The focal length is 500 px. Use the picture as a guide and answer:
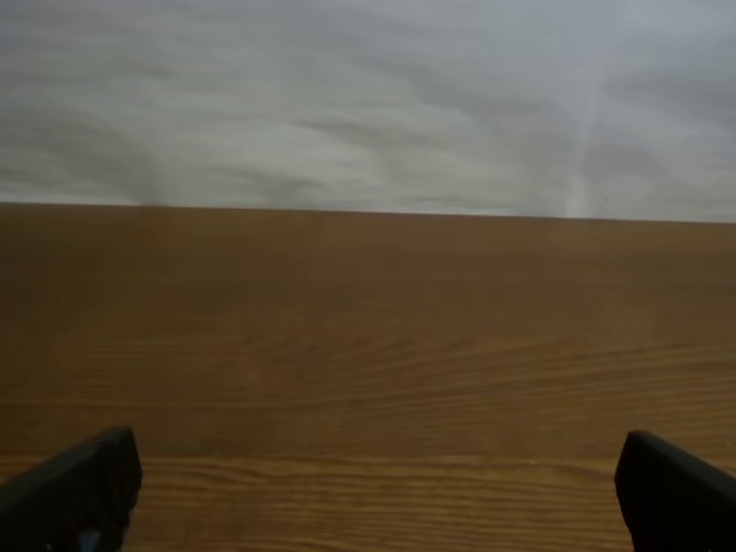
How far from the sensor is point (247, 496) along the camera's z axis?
0.936ft

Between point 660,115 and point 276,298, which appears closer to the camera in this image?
point 276,298

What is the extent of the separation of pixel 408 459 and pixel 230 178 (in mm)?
437

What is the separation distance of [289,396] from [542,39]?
0.47m

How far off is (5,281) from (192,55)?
30.0cm

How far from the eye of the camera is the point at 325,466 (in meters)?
0.30

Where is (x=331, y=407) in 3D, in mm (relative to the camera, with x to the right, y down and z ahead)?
(-25, 91, 346)

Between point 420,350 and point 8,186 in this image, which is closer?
point 420,350

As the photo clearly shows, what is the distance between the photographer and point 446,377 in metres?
0.38

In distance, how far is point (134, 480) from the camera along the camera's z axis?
0.10 m

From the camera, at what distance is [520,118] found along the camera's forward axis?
23.06 inches

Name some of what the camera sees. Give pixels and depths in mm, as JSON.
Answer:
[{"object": "pale wall", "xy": [384, 92], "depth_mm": 571}]

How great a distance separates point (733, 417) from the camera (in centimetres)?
34.6

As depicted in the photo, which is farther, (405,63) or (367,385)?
(405,63)

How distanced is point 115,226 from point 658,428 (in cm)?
58.1

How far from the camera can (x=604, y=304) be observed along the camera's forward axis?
469 millimetres

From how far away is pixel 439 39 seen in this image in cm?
54.3

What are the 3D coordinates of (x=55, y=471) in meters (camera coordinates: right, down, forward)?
(-0.049, 0.031, 0.078)
